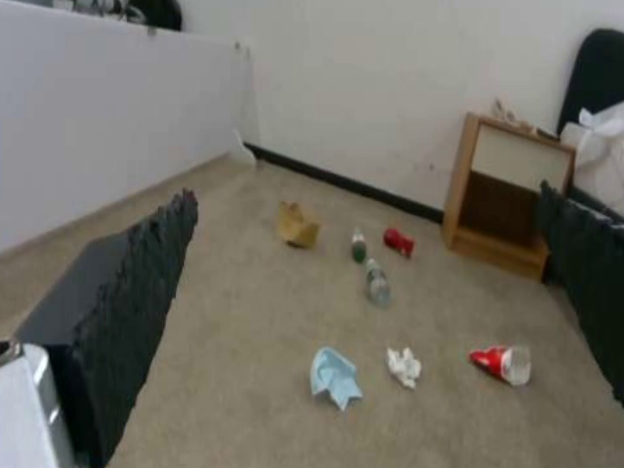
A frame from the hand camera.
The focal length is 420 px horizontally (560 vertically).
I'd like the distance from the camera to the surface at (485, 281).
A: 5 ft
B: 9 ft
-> A
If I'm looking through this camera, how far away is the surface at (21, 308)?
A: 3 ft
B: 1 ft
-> A
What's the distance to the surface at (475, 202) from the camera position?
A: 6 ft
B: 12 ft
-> A
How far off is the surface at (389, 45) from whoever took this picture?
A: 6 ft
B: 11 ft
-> A
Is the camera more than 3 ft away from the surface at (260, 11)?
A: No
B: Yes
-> B
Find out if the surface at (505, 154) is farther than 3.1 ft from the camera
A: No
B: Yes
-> B
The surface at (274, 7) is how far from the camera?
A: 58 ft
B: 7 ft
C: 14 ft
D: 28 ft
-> B
